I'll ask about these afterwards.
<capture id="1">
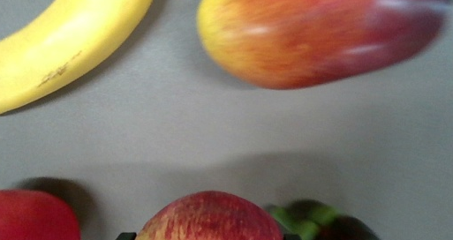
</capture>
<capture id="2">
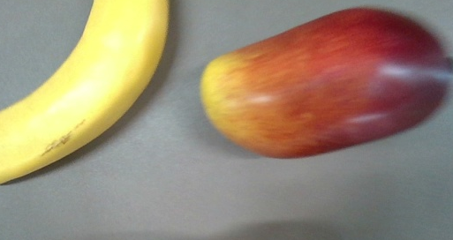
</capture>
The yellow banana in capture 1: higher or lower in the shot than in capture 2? Higher
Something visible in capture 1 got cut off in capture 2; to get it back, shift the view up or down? Down
